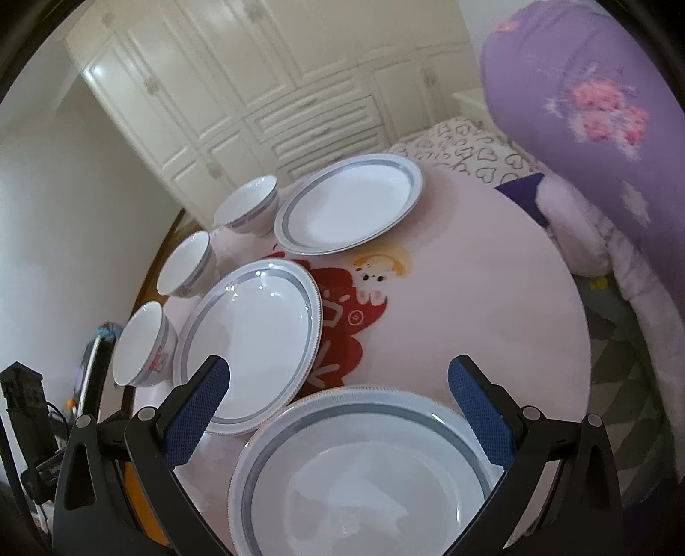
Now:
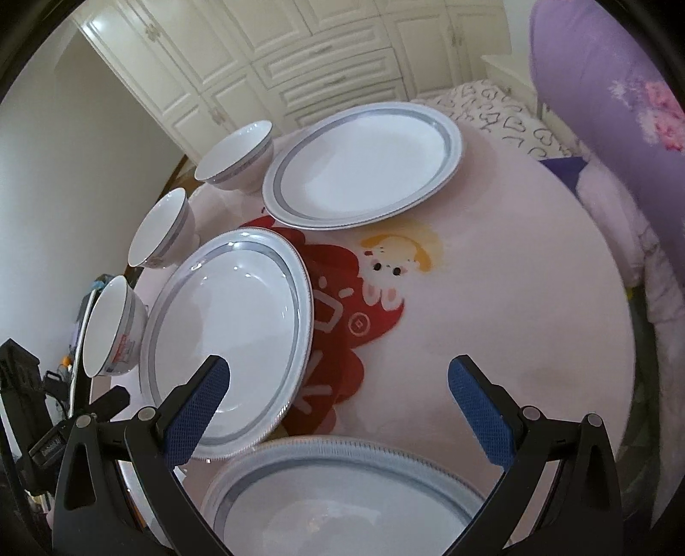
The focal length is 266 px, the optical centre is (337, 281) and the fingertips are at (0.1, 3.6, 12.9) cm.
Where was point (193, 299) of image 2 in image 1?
[219, 318]
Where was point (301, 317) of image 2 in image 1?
[313, 320]
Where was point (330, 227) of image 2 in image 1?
[327, 252]
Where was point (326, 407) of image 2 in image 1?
[336, 380]
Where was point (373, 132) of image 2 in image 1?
[356, 180]
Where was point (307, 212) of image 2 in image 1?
[310, 244]
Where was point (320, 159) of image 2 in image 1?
[317, 204]
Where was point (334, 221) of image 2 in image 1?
[330, 248]
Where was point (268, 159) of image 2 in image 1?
[275, 207]
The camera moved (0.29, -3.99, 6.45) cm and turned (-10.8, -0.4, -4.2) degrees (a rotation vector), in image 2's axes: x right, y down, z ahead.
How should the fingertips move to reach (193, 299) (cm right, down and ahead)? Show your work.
Match in image 1: (219, 318)
Lens distortion: large, but it has little effect on this depth
Corrected for the turn = (219, 318) rotated by (10.8, 0.4, 4.2) degrees = (221, 259)
Shift in y = 259 − 299 = -40 px
Pixels from centre = 259 − 281 = -22 px
Depth = (focal length × move down − pixels from centre × move ahead) ÷ shift = (266 × (-3.99) − (-22) × 6.45) ÷ (-40) = (-1061.34 − (-141.9)) ÷ (-40) = -919.44 ÷ (-40) = 23.0 cm
Right of the camera ≈ -14.1 cm
Down from the camera ≈ 1.7 cm
Offset = (right, down, depth) − fingertips = (-14.1, 1.7, 23.0) − (0.1, 3.6, 12.9) = (-14.2, -1.9, 10.1) cm
If I closed now, would that point be between the fingertips? no
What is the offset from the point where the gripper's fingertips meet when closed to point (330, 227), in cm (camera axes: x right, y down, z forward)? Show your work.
Match in image 1: (327, 252)
Lens distortion: small
Corrected for the turn = (327, 252) rotated by (10.8, 0.4, 4.2) degrees = (333, 199)
Shift in y = 199 − 227 = -28 px
Pixels from centre = 199 − 281 = -82 px
Depth = (focal length × move down − pixels from centre × move ahead) ÷ shift = (266 × (-3.99) − (-82) × 6.45) ÷ (-28) = (-1061.34 − (-528.9)) ÷ (-28) = -532.44 ÷ (-28) = 19.0 cm
Right of the camera = (x − centre x) × depth ÷ focal length = (330 − 337) × 19.0 ÷ 266 = -0.5 cm
Down from the camera = (y − centre y) × depth ÷ focal length = (227 − 281) × 19.0 ÷ 266 = -3.9 cm
Offset = (right, down, depth) − fingertips = (-0.5, -3.9, 19.0) − (0.1, 3.6, 12.9) = (-0.6, -7.5, 6.1) cm
If I closed now, would that point be between the fingertips? no
